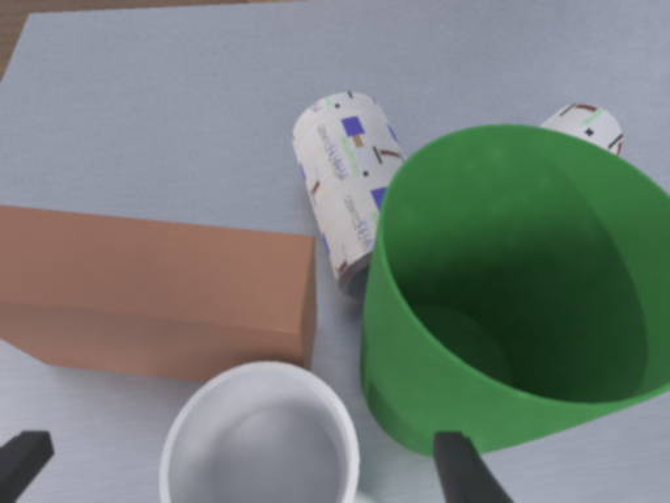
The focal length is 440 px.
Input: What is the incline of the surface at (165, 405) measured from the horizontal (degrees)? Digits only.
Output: 0
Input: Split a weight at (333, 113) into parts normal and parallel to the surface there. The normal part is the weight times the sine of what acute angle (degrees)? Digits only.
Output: 74
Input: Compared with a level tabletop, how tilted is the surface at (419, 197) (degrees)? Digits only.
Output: 90
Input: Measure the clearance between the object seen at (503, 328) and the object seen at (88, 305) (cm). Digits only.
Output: 2.3
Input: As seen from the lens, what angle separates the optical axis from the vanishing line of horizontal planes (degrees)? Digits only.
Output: 59
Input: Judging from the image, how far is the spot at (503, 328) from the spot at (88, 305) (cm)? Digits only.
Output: 20.6
